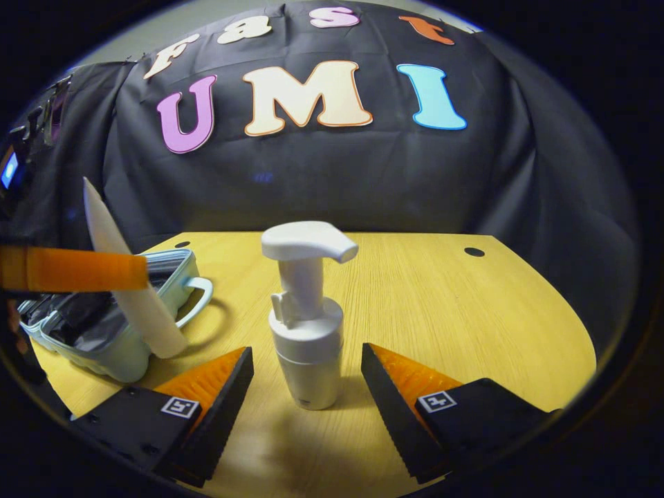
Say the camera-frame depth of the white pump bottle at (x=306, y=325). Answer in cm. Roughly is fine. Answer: ~11 cm
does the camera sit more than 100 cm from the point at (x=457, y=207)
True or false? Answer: False
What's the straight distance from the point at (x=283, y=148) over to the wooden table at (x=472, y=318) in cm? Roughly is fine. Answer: ~64 cm
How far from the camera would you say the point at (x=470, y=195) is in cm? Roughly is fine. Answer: ~56 cm
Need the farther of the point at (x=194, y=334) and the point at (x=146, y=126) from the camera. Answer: The point at (x=146, y=126)
